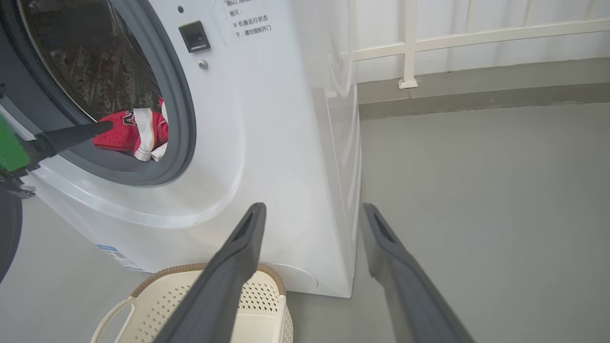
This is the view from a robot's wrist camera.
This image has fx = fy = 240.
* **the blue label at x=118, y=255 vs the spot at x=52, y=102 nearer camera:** the spot at x=52, y=102
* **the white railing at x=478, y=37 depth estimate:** 0.77m
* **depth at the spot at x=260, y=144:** 0.23m
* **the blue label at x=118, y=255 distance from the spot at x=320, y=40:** 0.61m
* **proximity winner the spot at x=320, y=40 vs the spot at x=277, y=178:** the spot at x=320, y=40
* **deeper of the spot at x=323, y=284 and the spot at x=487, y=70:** the spot at x=487, y=70
